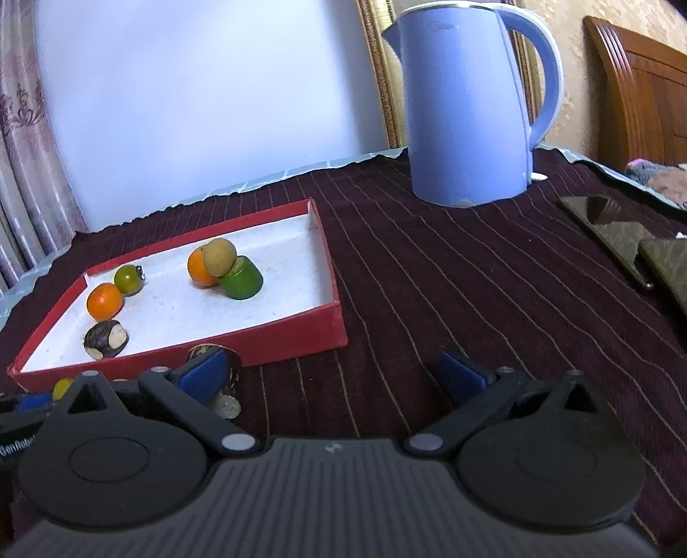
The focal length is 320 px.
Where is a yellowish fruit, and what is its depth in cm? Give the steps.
Location: (218, 253)
Endpoints: (208, 242), (229, 270)
Size in pixels = √((229 - 208)² + (270 - 242)²) = 35 px
Real size ≈ 2.7 cm
Depth = focal length · real size / size in pixels = 320 · 2.7 / 35 = 24.7 cm
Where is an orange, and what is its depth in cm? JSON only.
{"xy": [103, 303], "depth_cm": 26.8}
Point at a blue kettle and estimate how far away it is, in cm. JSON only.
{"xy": [473, 140], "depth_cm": 28.7}
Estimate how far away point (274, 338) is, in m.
0.177
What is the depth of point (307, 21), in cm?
65.2
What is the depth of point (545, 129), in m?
0.280
